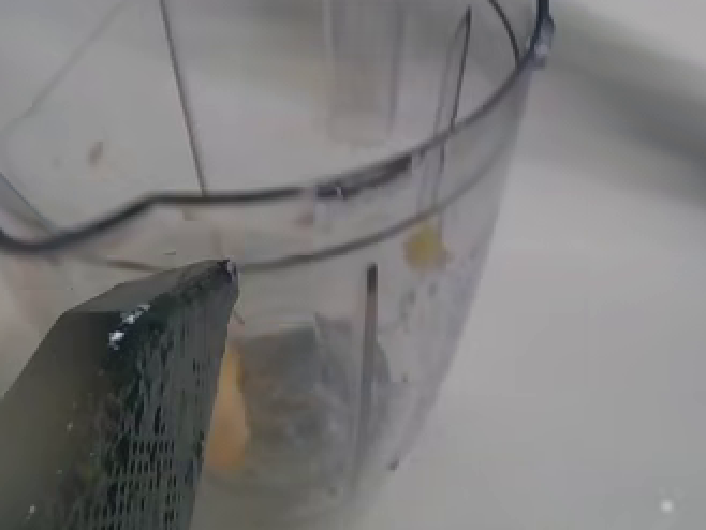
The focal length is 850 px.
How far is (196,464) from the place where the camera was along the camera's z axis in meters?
0.088

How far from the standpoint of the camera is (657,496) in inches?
11.30

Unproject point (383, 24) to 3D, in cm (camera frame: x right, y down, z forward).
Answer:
(0.8, -6.6, 22.8)

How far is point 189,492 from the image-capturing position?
0.086 meters

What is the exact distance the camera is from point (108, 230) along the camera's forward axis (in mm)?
129

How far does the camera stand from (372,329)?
0.187 m

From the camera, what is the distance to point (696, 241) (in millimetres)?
357

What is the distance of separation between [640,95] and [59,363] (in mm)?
399

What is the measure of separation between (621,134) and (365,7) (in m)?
0.214

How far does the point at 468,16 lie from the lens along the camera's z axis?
7.74 inches

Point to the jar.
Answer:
(228, 168)

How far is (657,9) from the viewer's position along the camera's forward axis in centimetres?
46.8

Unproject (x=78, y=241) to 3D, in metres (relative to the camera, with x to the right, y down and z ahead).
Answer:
(-0.040, -0.004, 0.130)
